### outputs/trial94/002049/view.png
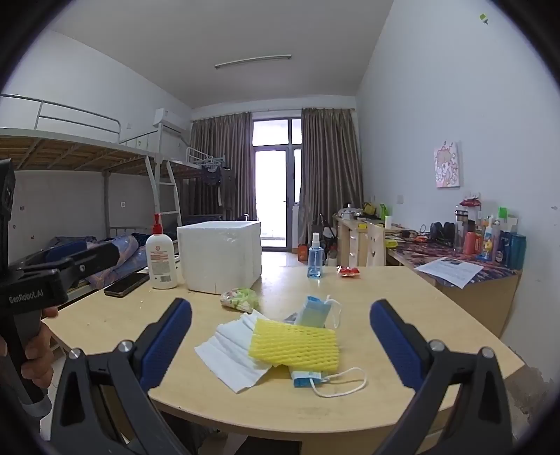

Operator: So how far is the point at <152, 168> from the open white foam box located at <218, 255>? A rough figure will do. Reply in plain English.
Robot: A straight line from the point at <152, 168> to the open white foam box located at <218, 255> would be 2.1 m long.
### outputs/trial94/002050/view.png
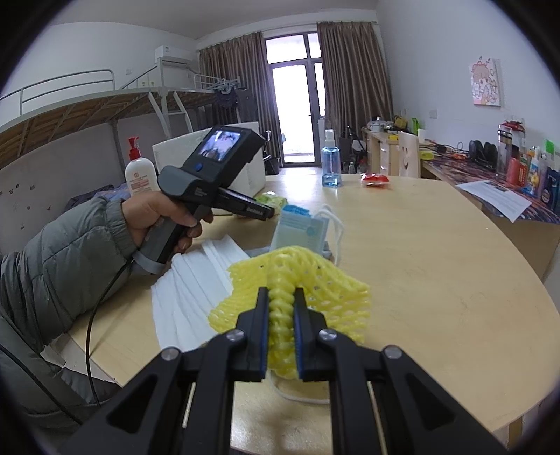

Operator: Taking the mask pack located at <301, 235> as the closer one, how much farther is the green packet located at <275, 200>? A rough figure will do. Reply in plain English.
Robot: The green packet located at <275, 200> is more remote from the camera than the mask pack located at <301, 235> by 0.2 m.
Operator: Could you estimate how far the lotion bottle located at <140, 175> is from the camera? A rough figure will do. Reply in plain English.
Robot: The z-distance from the camera to the lotion bottle located at <140, 175> is 0.4 m.
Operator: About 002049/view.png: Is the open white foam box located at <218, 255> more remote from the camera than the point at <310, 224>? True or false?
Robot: False.
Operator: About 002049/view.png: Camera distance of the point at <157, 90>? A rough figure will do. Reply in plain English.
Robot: Relative to the camera, the point at <157, 90> sits at a depth of 2.6 m.
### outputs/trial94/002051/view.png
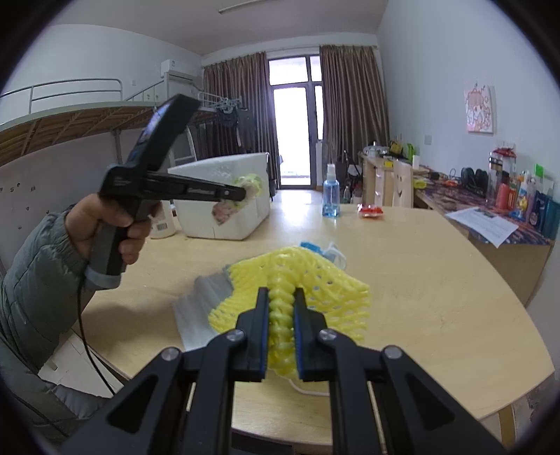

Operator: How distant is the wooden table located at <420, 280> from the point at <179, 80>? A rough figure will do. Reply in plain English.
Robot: The point at <179, 80> and the wooden table located at <420, 280> sit about 4.1 m from each other.
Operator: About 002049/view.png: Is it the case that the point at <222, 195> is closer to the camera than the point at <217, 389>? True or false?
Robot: False.
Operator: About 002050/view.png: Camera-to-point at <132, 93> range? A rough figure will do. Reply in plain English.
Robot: The range from the camera to the point at <132, 93> is 1.2 m.
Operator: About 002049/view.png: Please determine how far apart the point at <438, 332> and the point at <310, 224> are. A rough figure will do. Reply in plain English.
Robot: The distance separating the point at <438, 332> and the point at <310, 224> is roughly 3.5 m.
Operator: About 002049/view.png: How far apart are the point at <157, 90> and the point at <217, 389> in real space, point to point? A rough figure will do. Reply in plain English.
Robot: Taking depth into account, the point at <157, 90> and the point at <217, 389> are 4.1 m apart.
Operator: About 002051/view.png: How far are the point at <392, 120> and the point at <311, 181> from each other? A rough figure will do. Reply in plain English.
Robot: The estimated distance from the point at <311, 181> to the point at <392, 120> is 1.8 m.
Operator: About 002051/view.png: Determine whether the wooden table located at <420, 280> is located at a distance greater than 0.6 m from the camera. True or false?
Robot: False.
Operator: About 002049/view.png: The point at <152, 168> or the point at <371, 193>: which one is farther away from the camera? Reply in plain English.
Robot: Checking the point at <152, 168> against the point at <371, 193>, the farther from the camera turns out to be the point at <371, 193>.
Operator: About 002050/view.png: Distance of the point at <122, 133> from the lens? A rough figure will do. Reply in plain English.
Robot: Relative to the camera, the point at <122, 133> sits at a depth of 2.0 m.
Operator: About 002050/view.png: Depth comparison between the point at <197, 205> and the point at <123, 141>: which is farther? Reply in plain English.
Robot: Of the pair the point at <197, 205> and the point at <123, 141>, the one farther out is the point at <123, 141>.
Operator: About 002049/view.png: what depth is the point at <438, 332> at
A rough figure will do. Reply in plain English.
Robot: From the lens, the point at <438, 332> is about 0.3 m away.
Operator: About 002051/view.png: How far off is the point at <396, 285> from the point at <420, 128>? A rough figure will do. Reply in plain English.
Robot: The point at <420, 128> and the point at <396, 285> sit about 2.2 m from each other.
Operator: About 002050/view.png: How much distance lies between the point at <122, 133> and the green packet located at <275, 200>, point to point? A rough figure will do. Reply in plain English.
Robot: The Euclidean distance from the point at <122, 133> to the green packet located at <275, 200> measures 2.9 m.
